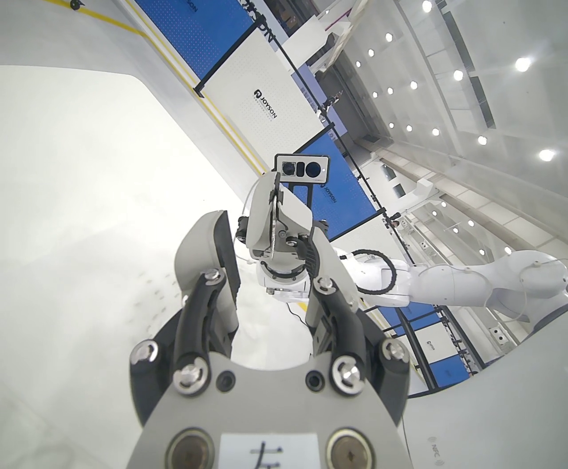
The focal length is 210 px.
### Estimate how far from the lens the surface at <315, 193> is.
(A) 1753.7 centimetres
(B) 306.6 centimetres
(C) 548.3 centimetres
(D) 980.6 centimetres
B

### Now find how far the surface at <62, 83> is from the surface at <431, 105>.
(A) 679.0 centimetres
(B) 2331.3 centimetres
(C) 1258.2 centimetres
A

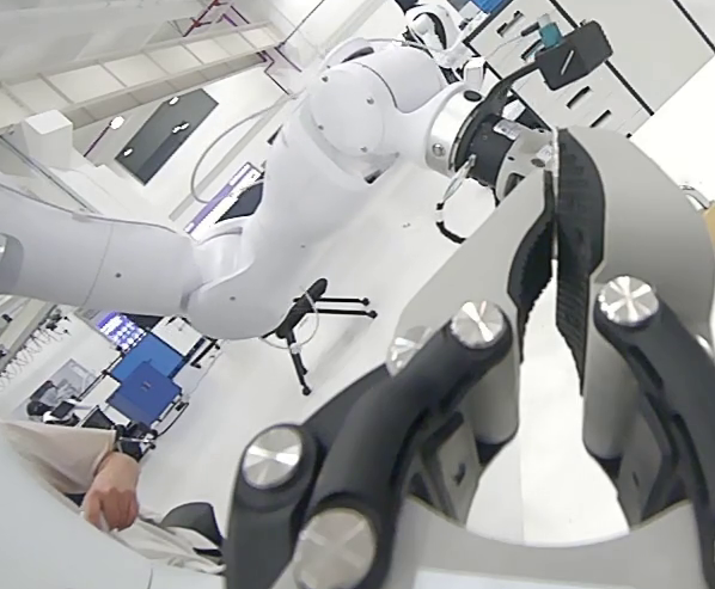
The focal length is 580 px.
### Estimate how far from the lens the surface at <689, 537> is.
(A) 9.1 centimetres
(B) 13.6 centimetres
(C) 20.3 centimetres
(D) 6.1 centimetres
D

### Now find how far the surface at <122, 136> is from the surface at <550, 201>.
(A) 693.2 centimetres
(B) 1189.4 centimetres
A

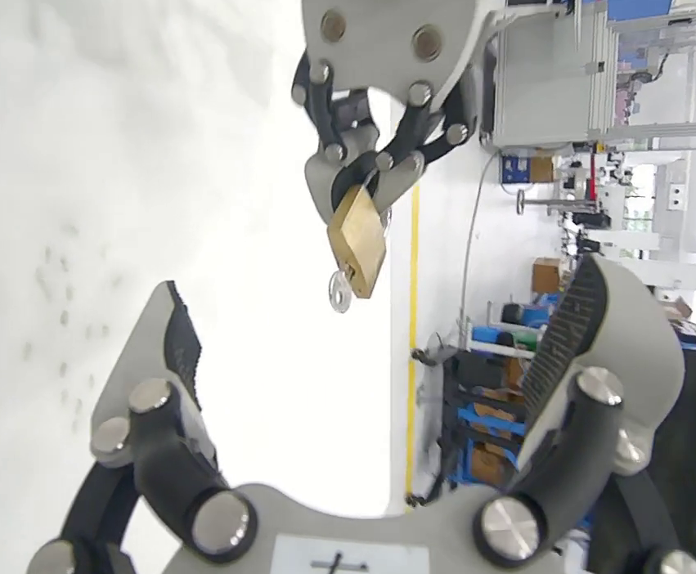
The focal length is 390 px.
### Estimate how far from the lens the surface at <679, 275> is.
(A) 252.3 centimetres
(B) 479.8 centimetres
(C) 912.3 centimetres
B

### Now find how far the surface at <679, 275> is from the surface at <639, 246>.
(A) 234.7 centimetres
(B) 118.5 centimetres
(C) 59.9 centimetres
C

